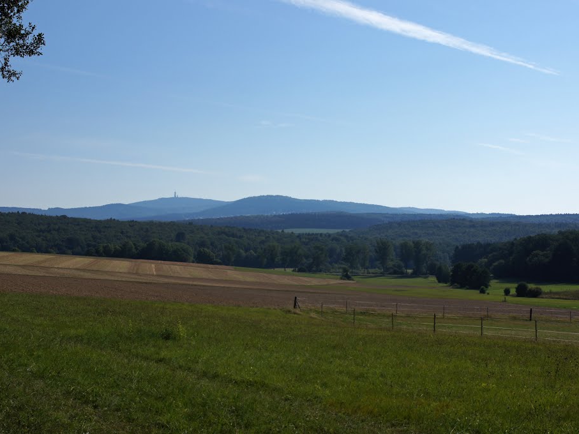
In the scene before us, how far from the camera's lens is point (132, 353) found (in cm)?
2164

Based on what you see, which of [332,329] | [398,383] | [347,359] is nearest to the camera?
[398,383]

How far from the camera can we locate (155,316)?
113 ft

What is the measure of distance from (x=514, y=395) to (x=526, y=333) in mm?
27321

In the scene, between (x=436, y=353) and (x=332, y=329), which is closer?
(x=436, y=353)

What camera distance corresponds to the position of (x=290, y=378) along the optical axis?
60.9ft

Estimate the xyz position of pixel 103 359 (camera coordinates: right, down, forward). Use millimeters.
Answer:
(-6568, 5023, 19457)

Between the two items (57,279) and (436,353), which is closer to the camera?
(436,353)

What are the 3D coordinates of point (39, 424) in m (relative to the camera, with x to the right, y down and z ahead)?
(-5.56, 4.62, 12.24)

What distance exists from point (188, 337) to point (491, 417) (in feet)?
50.2

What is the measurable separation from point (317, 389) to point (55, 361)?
8.76 m

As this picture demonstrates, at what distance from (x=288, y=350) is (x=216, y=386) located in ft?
25.6

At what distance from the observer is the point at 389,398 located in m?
16.3

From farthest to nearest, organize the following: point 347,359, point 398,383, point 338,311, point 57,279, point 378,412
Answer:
1. point 57,279
2. point 338,311
3. point 347,359
4. point 398,383
5. point 378,412

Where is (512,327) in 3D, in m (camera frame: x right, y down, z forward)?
(19.50, 9.67, 47.65)

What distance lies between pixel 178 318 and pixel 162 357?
42.9ft

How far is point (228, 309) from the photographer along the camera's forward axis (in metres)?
45.8

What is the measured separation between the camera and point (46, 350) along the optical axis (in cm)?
1989

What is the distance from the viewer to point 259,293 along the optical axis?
261 feet

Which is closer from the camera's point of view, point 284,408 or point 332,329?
point 284,408

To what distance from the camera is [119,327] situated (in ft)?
89.0

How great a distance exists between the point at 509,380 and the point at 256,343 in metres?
11.4

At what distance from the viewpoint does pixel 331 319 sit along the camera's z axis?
47.3m
